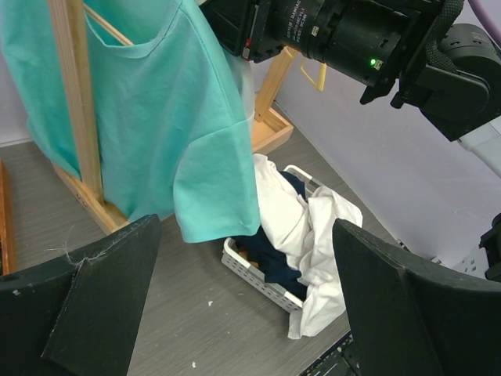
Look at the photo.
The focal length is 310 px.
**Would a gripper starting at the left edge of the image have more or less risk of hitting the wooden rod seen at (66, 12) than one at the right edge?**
more

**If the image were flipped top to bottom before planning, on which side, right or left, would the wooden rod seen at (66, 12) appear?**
left

